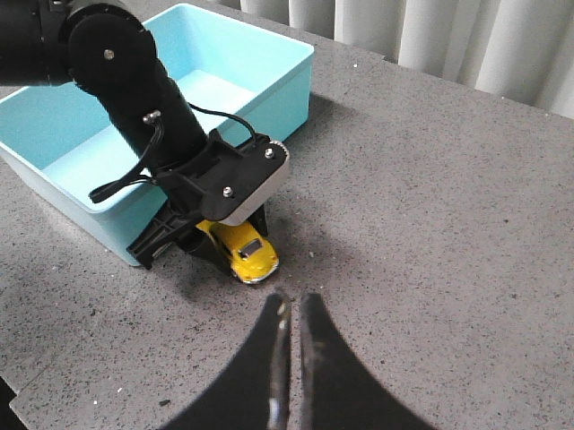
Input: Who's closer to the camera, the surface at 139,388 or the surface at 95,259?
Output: The surface at 139,388
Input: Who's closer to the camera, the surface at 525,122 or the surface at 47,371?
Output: The surface at 47,371
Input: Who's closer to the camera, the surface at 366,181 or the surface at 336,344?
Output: The surface at 336,344
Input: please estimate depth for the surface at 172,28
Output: 0.627 m
